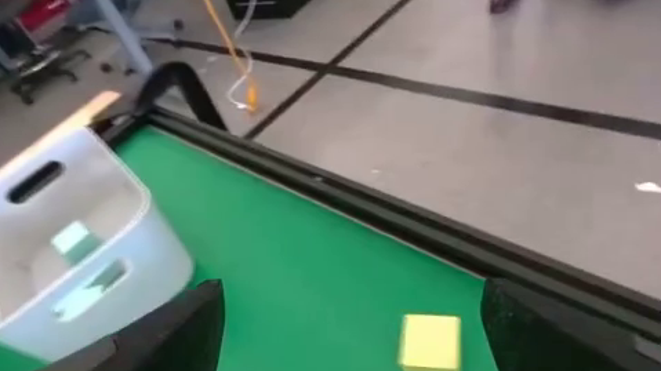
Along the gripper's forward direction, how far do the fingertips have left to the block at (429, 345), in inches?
4.2 inches.
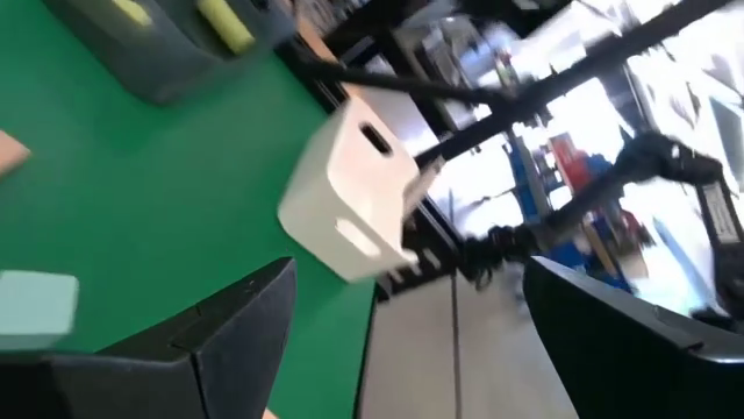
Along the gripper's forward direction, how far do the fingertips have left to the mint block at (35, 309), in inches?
2.0 inches.
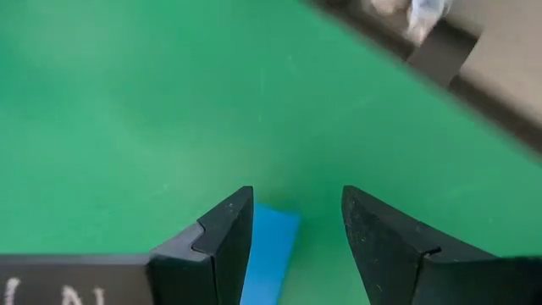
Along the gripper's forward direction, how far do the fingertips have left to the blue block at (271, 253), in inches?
0.7 inches.
